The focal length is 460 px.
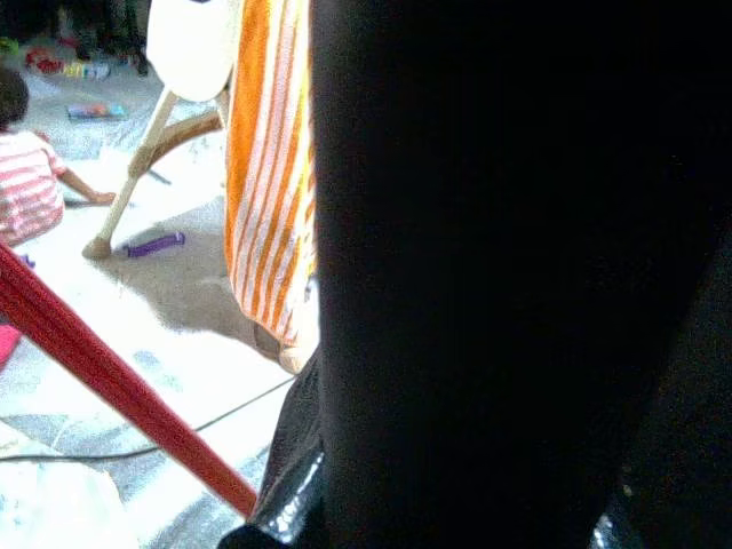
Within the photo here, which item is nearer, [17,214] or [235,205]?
[235,205]

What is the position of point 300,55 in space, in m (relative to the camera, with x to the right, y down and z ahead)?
(-0.108, -0.358, 0.768)

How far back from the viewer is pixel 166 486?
777 millimetres

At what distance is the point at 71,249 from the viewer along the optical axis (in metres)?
1.18

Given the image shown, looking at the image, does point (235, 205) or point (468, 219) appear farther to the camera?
point (235, 205)

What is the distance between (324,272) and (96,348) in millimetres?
238

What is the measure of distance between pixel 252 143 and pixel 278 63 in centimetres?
14.5

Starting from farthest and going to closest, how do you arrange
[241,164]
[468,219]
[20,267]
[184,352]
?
[184,352]
[241,164]
[20,267]
[468,219]

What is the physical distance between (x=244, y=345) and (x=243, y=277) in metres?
0.17

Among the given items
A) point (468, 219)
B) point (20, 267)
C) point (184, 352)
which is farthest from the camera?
point (184, 352)

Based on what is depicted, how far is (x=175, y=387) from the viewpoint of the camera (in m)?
0.92

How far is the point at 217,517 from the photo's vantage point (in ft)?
2.46

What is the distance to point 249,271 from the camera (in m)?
0.94

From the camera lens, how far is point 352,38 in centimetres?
5.1

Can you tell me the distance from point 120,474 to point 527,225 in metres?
0.92

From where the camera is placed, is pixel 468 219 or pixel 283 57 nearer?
pixel 468 219

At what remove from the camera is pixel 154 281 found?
1.14 metres

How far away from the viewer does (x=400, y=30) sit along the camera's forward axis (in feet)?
0.16

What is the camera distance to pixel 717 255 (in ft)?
0.19

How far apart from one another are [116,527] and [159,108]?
0.76 m

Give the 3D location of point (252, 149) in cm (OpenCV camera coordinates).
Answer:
(-20.3, -21.8, 83.3)

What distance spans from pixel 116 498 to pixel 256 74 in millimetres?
735

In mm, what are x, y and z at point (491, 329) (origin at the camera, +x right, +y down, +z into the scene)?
(16, 7, 58)
